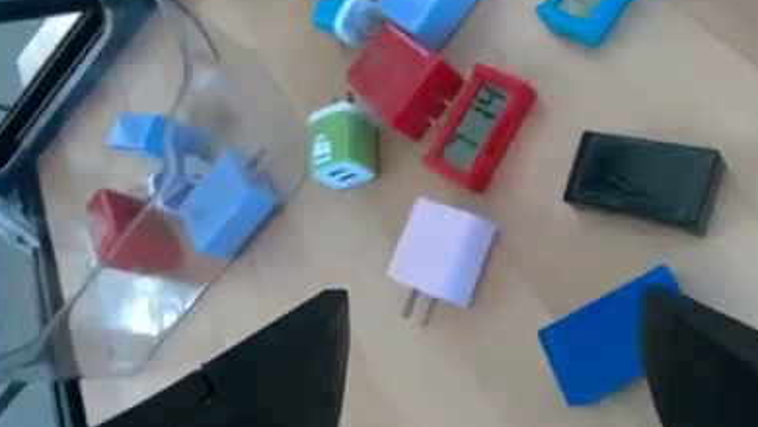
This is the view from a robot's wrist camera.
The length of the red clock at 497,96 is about 6.1 cm.
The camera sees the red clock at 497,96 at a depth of 33.2 cm.
